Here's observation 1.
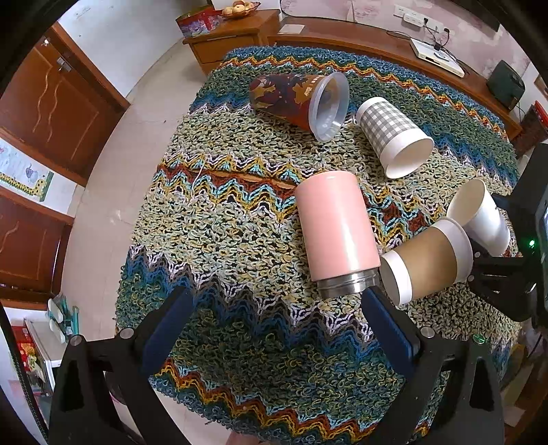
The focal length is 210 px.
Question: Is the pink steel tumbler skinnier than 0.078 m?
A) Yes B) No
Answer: A) Yes

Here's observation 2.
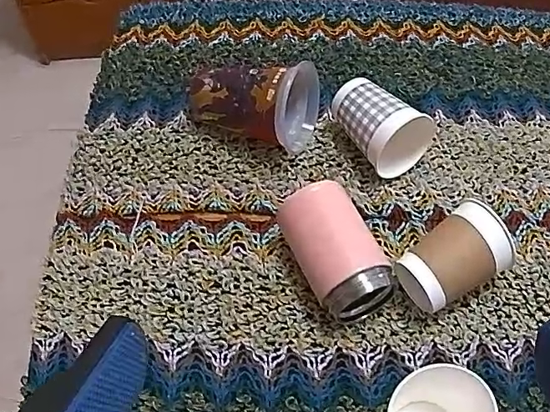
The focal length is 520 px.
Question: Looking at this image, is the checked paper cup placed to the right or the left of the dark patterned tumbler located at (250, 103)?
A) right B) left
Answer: A) right

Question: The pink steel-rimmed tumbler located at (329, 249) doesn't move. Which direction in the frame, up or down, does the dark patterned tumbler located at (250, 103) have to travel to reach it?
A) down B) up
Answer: A) down

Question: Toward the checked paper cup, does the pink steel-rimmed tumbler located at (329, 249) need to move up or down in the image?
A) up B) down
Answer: A) up

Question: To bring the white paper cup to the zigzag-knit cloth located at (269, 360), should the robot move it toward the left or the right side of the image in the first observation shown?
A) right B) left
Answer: B) left

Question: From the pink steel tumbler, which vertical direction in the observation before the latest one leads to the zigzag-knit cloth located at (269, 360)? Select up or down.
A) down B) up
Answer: A) down

